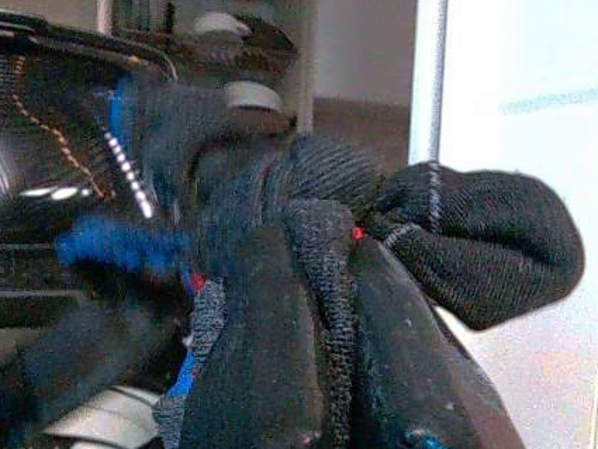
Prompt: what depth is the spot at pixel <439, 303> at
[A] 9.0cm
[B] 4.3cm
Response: A

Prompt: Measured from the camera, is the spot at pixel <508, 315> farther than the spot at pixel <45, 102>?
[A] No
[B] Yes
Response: A

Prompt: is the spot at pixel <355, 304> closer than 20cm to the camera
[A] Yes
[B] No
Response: A

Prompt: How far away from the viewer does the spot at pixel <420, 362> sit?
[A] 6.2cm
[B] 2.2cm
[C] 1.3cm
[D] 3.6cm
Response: A

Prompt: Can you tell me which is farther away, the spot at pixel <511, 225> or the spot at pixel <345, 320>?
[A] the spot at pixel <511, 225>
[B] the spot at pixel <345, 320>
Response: A

